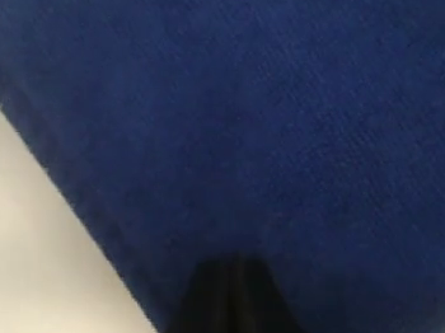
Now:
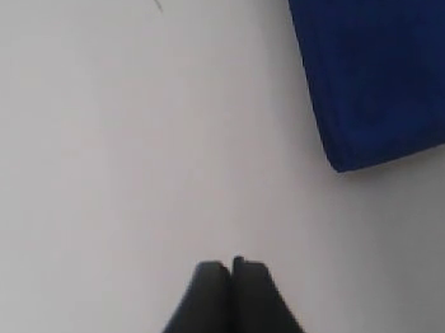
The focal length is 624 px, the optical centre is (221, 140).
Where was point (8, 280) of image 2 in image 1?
out of view
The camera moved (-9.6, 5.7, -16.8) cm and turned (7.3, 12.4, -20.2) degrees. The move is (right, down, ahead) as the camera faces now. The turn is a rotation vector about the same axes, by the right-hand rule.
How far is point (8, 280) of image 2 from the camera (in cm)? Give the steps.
In image 1: out of view, so can't triangulate
Depth by eye ≈ 26.4 cm
